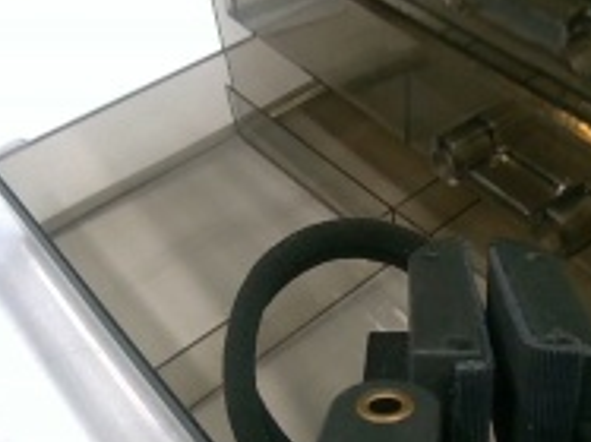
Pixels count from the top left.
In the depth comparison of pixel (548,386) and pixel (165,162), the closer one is pixel (548,386).
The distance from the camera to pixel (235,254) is 183 millimeters.
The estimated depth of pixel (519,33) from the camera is 99 millimeters.
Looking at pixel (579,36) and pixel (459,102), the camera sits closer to pixel (579,36).
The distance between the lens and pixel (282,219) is 191 millimeters.
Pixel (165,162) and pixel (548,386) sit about 165 millimeters from each other.
